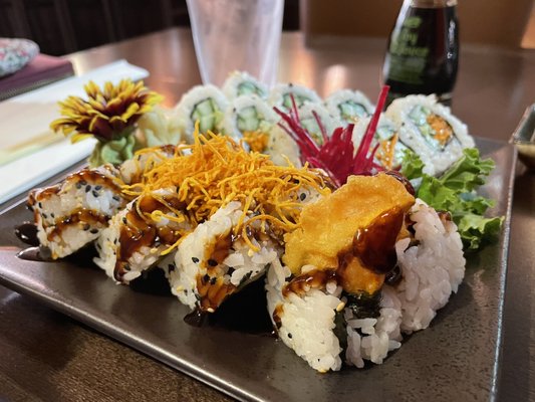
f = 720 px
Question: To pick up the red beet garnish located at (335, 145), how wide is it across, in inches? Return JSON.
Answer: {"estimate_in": 2.1}

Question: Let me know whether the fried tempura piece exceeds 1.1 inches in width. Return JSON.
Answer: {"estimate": true}

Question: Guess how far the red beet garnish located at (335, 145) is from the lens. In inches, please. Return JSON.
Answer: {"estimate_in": 14.5}

